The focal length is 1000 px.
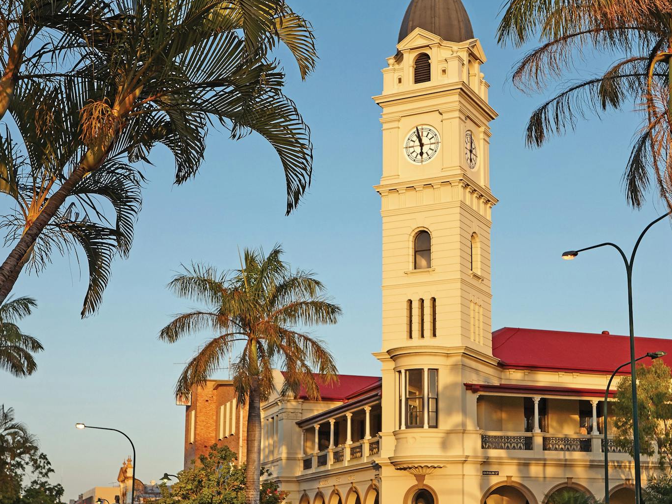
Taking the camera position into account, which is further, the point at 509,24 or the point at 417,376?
the point at 417,376

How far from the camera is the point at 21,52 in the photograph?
36.1ft

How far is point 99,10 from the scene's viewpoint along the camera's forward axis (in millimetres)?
10956

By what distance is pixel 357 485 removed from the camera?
44.6m

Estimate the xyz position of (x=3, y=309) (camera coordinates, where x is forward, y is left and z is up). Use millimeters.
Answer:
(45481, 14826, -2593)

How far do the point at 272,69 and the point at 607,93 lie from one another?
28.6ft

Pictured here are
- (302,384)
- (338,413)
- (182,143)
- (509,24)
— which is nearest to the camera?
(182,143)

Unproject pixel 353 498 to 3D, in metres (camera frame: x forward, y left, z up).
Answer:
(46.49, -0.82, -11.56)

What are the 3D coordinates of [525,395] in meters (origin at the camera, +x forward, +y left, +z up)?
(39.71, -7.62, -5.76)

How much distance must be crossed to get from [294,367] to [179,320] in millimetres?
4403

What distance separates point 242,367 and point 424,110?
543 inches

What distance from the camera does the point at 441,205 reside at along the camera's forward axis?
1615 inches

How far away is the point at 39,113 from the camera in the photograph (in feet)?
37.7

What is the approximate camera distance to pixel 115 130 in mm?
10596

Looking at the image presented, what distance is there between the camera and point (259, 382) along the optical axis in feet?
117

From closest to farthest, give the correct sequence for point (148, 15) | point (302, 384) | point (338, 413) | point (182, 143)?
point (148, 15) → point (182, 143) → point (302, 384) → point (338, 413)

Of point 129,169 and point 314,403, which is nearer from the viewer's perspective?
point 129,169

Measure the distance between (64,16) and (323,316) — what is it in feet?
84.9

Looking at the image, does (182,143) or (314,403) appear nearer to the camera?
(182,143)

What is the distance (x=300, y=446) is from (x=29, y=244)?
45.0 metres

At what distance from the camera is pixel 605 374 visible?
44258 mm

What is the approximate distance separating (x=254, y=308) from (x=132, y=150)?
77.7 ft

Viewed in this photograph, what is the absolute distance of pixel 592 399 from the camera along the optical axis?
42018 mm
